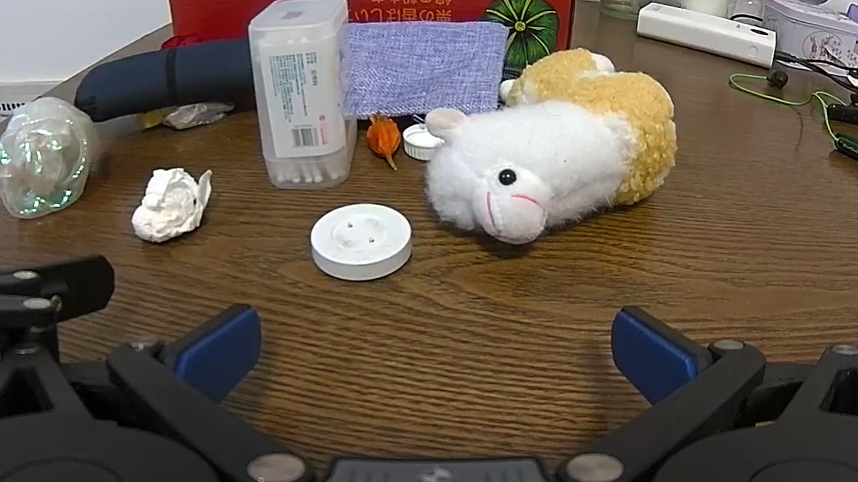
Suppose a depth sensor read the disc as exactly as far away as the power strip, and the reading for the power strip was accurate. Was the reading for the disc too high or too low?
too high
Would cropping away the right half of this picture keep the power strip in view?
no
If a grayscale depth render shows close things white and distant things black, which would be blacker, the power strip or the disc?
the power strip
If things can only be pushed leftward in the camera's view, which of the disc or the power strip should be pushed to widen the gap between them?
the disc
